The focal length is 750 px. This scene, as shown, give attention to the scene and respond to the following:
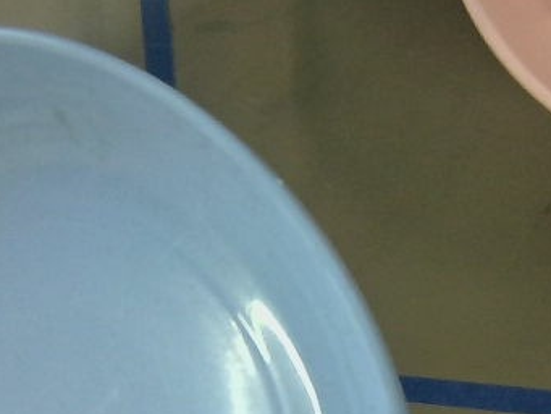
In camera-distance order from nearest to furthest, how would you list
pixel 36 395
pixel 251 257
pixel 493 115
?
pixel 251 257
pixel 36 395
pixel 493 115

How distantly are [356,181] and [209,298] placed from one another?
0.273 ft

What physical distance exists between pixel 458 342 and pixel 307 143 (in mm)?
81

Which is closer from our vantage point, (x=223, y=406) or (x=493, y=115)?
(x=223, y=406)

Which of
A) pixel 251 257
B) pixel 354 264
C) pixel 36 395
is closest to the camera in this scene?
pixel 251 257

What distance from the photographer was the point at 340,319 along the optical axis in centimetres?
15.6

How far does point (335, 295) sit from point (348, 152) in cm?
8.9

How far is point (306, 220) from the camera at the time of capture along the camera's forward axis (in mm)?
162

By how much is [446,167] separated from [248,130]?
0.065 meters

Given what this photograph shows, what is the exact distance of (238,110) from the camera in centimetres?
24.6

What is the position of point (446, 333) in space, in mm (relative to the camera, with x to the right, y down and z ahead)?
(56, 42, 240)

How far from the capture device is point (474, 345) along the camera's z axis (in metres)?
0.238

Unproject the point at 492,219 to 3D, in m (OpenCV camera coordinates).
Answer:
(0.067, 0.004, 0.227)

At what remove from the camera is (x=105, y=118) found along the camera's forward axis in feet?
0.563

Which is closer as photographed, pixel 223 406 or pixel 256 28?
pixel 223 406

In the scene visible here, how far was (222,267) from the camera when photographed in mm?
170

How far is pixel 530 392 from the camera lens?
236 mm

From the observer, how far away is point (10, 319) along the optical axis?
0.192 meters

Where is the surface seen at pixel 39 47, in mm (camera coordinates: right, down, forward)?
(-51, -34, 171)

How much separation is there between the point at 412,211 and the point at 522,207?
0.112 feet

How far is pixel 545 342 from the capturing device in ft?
0.757

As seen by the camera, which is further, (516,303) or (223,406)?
(516,303)

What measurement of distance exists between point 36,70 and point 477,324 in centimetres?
14.9
